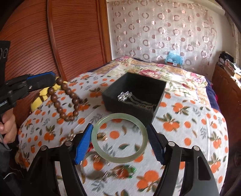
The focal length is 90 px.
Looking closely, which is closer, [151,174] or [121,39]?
[151,174]

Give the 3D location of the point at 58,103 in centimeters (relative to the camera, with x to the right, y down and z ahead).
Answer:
(-9.2, 0.3, 11.7)

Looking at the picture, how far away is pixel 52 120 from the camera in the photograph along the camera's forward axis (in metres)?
0.235

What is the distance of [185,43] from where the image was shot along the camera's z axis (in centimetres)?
119.7

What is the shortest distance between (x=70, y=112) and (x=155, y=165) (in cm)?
26.6

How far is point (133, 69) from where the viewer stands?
113.6 cm

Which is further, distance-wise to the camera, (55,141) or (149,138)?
(55,141)

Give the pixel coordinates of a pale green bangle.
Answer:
(118, 138)

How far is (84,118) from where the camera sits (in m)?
0.235

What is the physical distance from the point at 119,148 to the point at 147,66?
120.5 cm

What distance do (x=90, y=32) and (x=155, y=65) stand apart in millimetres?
967

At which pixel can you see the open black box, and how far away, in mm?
(135, 96), 272 mm

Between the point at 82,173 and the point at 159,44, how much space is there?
6.898 feet

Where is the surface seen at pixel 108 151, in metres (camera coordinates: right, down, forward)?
(-0.023, 0.099, 0.167)

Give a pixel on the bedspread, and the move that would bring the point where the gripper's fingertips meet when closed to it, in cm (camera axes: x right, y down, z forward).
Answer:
(188,128), offset (17.0, 2.9, 4.9)

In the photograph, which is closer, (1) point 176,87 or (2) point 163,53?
(1) point 176,87

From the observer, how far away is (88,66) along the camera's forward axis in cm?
106.7

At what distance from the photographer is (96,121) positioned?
22.5cm

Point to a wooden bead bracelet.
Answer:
(66, 101)

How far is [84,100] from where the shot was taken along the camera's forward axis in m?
0.289

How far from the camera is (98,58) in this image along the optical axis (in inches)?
46.09
